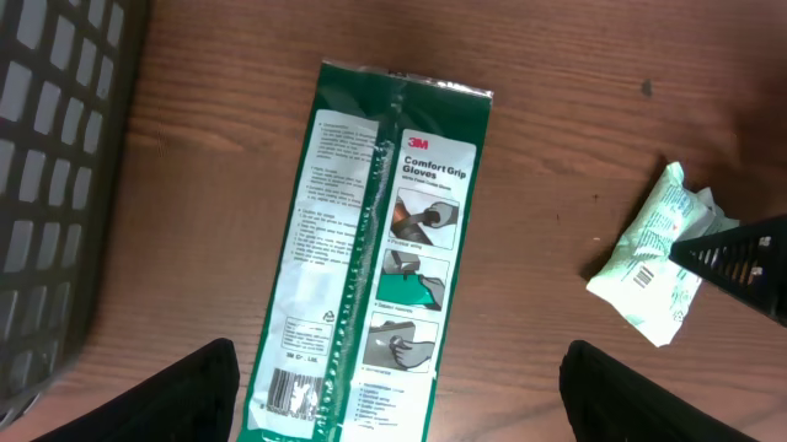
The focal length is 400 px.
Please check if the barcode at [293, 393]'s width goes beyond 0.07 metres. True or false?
False

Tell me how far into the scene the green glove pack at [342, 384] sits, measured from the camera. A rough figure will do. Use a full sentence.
The green glove pack at [342, 384] appears at a camera distance of 0.28 metres.

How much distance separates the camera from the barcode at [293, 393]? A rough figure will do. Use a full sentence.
Looking through the camera, the barcode at [293, 393] is about 0.28 metres away.

